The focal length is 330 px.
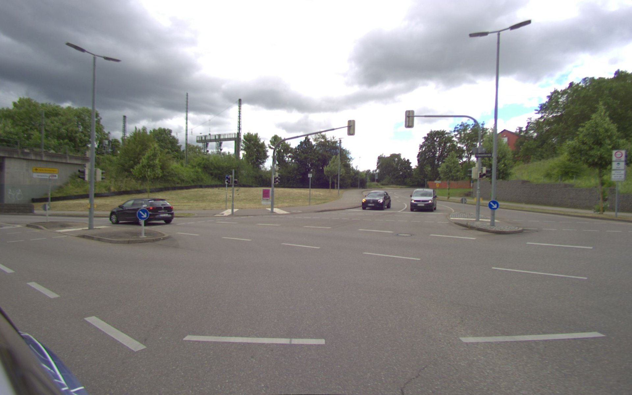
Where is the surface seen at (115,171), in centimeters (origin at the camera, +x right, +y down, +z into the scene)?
(-2370, -291, 3984)

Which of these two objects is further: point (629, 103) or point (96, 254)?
point (629, 103)

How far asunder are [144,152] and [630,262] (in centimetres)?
4592

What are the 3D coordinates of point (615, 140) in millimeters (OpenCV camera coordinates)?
(18614, -3324, 20099)

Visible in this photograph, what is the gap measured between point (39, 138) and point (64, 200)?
3296cm

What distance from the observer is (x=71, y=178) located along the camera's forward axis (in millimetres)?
37936

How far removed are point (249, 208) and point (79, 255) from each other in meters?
19.4

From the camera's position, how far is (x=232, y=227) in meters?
16.3

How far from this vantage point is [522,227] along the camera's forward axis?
13.5 metres

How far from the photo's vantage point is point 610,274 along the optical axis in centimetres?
585

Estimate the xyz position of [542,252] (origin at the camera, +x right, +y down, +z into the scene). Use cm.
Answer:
(569, 135, 806)

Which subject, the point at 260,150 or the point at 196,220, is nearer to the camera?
the point at 196,220

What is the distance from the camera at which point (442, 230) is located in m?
13.4

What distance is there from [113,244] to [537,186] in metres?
41.7

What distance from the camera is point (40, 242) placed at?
12515 mm

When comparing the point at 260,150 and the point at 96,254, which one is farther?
the point at 260,150

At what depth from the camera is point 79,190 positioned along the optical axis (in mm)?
36413

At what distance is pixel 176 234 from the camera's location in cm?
1412

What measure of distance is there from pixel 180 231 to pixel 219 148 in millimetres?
62991

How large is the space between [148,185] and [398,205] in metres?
30.6

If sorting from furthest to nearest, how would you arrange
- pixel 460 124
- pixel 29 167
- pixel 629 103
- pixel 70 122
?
pixel 460 124
pixel 70 122
pixel 629 103
pixel 29 167

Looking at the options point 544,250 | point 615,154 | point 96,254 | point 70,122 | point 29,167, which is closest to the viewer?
point 544,250

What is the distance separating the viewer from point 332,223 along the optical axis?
1767 centimetres
